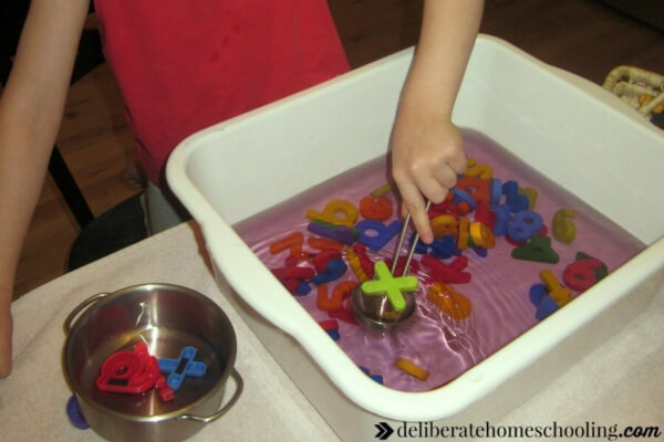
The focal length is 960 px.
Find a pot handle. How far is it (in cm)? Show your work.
Location: (224, 408)
Opposite edges: (194, 421), (244, 382)
Size in the image = sqrt((244 - 194)^2 + (421 - 382)^2) = 63 px
Physical size: about 4.7 cm
Distance from the camera = focal length * physical size / size in the image = 960 * 4.7 / 63 = 71.6 cm
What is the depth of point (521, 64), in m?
0.907
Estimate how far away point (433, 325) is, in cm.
80.2
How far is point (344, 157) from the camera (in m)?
0.937
